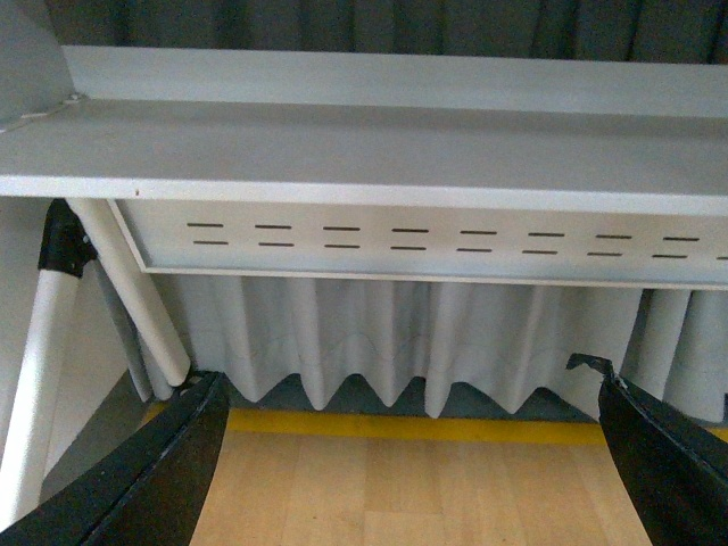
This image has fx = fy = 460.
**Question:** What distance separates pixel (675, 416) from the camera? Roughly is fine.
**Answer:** Estimated at 8 centimetres.

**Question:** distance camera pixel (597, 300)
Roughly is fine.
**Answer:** Roughly 71 centimetres.

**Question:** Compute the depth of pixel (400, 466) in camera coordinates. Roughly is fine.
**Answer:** Looks like 76 centimetres.

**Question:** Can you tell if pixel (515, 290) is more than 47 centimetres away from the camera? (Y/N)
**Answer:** Y

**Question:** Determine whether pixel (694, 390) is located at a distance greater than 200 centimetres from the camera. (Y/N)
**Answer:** N

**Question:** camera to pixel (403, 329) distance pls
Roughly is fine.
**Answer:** Roughly 76 centimetres from the viewpoint.

